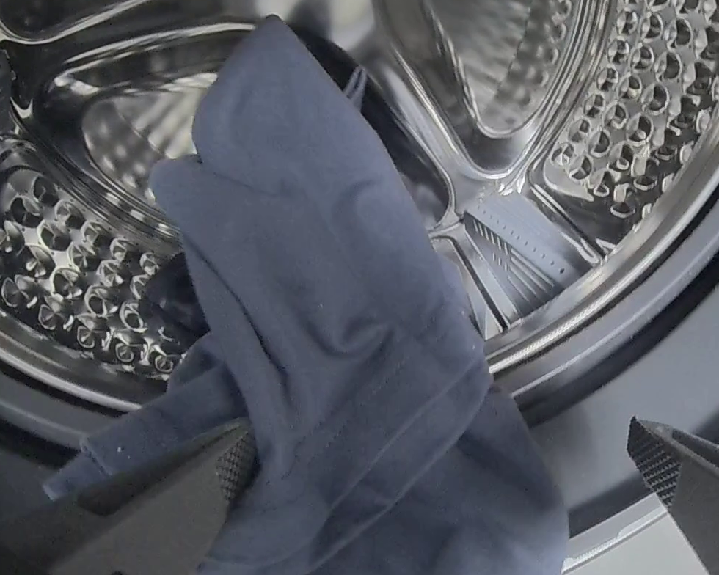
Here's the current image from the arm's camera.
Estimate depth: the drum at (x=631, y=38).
The camera is 0.197 m from the drum at (x=631, y=38).
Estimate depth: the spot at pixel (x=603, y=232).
The camera is 0.245 m from the spot at pixel (x=603, y=232).
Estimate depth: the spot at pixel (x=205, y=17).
The camera is 0.217 m from the spot at pixel (x=205, y=17).
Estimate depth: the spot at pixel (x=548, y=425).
The camera is 0.130 m from the spot at pixel (x=548, y=425).
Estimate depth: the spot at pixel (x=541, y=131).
The camera is 0.298 m from the spot at pixel (x=541, y=131).
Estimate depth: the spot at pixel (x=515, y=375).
The camera is 0.148 m from the spot at pixel (x=515, y=375).
